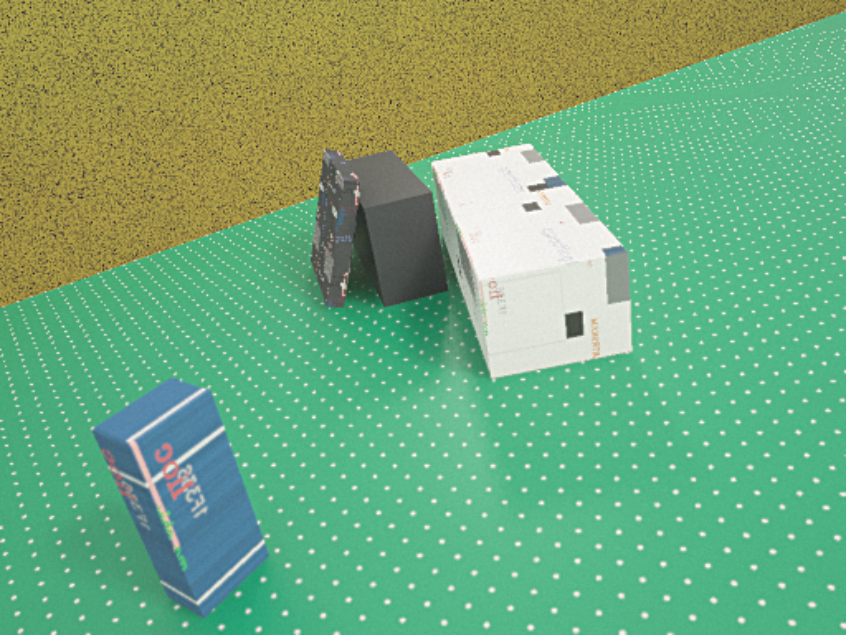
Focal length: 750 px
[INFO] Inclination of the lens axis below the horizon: 28 deg
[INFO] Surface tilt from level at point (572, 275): 90 deg
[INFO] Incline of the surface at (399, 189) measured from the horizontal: 0 deg
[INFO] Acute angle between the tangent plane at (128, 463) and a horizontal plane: 89 deg
